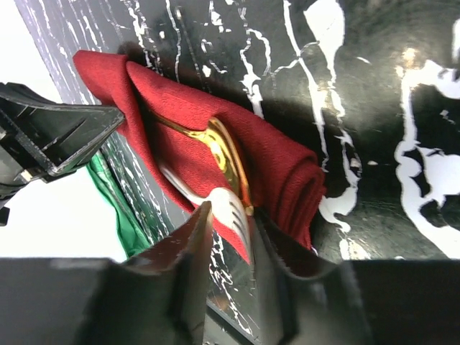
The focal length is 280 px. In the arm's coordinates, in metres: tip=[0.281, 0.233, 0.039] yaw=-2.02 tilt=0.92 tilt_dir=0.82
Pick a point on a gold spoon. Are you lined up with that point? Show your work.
Gold spoon: at (219, 144)
Spot straight below the gripper: (229, 212)
Gap right in the picture ≈ -0.011 m
Gap up in the picture ≈ 0.035 m
Picture right, in the arm's axes = (cos(yaw), sin(yaw)) = (cos(-2.02), sin(-2.02)) = (-0.434, -0.901)
Picture up, in the arm's axes = (-sin(yaw), cos(yaw)) = (0.901, -0.434)
Move = gap right × picture right + gap up × picture up = -0.011 × (-0.434, -0.901) + 0.035 × (0.901, -0.434) = (0.036, -0.005) m
New position = tip + move = (0.281, 0.233) + (0.036, -0.005) = (0.317, 0.228) m
Length of the move = √(0.036² + (-0.005)²) = 0.036 m
Lined up (within 0.02 m)? 0.036 ≥ 0.02, so no
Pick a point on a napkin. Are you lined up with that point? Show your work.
Napkin: at (280, 154)
Spot straight below the gripper: (229, 212)
Gap right in the picture ≈ 0.019 m
Gap up in the picture ≈ 0.039 m
Picture right, in the arm's axes = (cos(yaw), sin(yaw)) = (cos(-2.02), sin(-2.02)) = (-0.434, -0.901)
Picture up, in the arm's axes = (-sin(yaw), cos(yaw)) = (0.901, -0.434)
Move = gap right × picture right + gap up × picture up = 0.019 × (-0.434, -0.901) + 0.039 × (0.901, -0.434) = (0.027, -0.034) m
New position = tip + move = (0.281, 0.233) + (0.027, -0.034) = (0.308, 0.199) m
Length of the move = √(0.027² + (-0.034)²) = 0.043 m
Lined up (within 0.02 m)? 0.043 ≥ 0.02, so no
